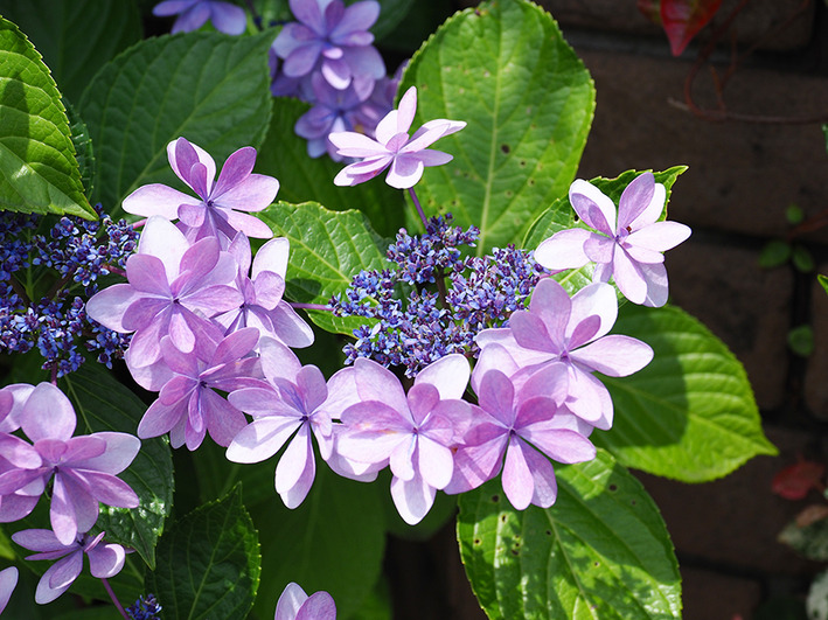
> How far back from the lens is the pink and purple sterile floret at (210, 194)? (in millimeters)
375 millimeters
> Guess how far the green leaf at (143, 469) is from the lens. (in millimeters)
395 millimeters
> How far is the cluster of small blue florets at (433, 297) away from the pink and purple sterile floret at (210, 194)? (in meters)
0.078 meters
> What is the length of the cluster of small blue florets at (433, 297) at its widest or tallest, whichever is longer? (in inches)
2.6 inches
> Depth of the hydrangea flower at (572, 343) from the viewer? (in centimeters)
34.6 centimeters
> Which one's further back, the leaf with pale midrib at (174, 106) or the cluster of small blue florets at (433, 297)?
the leaf with pale midrib
